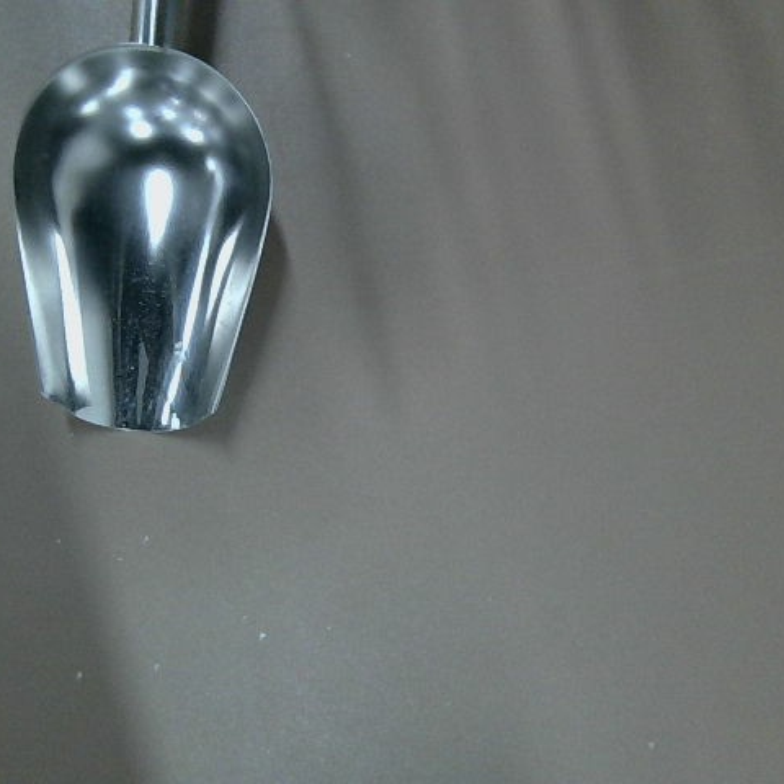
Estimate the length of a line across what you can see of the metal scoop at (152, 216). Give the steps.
Physical size ≈ 9.3 cm
Edges: (17, 216), (268, 216)
Size in pixels = 268 - 17 = 251 px
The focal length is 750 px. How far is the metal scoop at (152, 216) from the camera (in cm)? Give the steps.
Depth = focal length × physical size / size in pixels = 750 × 9.3 / 251 = 27.8 cm
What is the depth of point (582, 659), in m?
0.339
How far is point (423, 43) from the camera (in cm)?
33.3
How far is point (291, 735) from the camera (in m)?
0.326
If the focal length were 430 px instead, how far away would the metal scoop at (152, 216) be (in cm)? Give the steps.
Depth = focal length × physical size / size in pixels = 430 × 9.3 / 251 = 15.9 cm
